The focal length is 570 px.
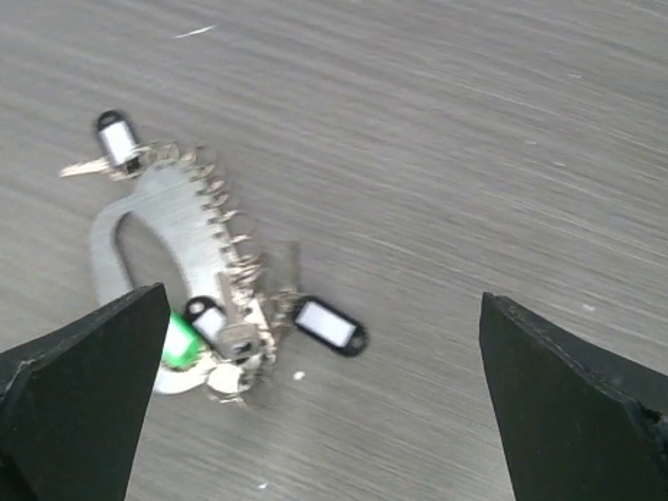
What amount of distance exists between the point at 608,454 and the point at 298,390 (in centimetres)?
25.1

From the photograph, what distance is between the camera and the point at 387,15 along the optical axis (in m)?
0.381

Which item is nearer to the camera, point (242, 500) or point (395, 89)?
point (242, 500)

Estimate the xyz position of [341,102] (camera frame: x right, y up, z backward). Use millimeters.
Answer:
(5, 96, -365)

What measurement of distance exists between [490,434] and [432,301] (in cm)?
7.9

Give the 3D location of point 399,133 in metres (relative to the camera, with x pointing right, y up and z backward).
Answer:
(0.042, 0.075, -0.359)

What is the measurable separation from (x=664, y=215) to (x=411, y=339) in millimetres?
173

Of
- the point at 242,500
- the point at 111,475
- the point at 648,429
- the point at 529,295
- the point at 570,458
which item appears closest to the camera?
the point at 648,429

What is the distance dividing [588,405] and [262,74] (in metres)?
0.329

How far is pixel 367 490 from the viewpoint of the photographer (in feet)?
1.010

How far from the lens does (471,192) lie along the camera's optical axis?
0.348 metres

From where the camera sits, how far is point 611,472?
0.270 ft

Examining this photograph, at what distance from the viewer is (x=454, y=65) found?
37.0 centimetres

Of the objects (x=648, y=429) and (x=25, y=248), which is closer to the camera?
(x=648, y=429)

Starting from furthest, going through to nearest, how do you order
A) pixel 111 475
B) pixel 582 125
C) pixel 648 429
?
1. pixel 582 125
2. pixel 111 475
3. pixel 648 429

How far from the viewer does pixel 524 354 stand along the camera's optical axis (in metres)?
0.117

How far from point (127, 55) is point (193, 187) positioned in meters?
0.111

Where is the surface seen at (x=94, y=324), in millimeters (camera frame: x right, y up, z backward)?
(-49, -15, -115)

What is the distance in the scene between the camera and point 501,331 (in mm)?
133

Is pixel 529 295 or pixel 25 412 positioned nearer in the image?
pixel 25 412

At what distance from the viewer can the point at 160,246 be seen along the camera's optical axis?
1.132ft

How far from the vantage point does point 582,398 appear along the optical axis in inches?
3.59

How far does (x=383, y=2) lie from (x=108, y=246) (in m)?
0.244
